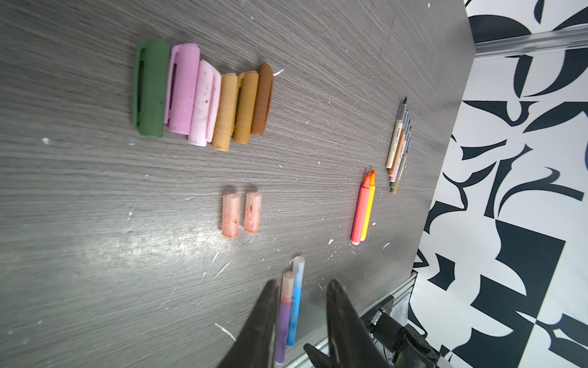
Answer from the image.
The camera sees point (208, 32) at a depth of 0.153 m.
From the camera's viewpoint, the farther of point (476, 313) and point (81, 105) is point (476, 313).
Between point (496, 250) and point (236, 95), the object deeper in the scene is point (496, 250).
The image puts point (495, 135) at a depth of 0.626 m.
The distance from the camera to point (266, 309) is 0.075 m.
